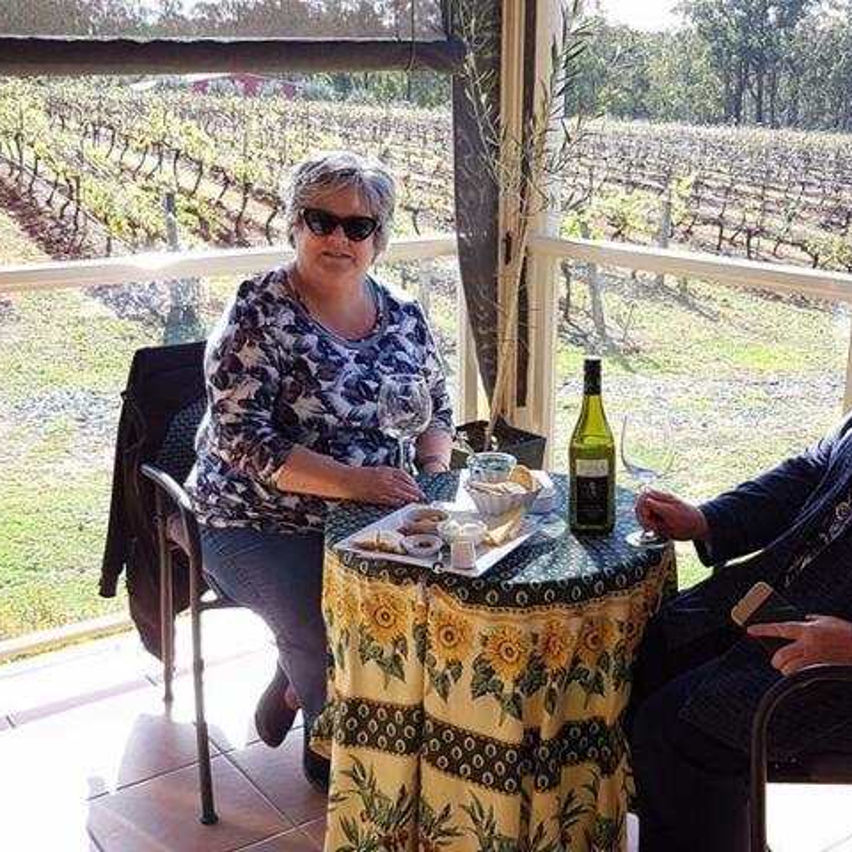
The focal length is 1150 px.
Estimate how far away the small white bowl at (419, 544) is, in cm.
185.4
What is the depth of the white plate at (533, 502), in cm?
213.3
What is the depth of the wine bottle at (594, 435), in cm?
200.0
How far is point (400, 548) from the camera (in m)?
1.862
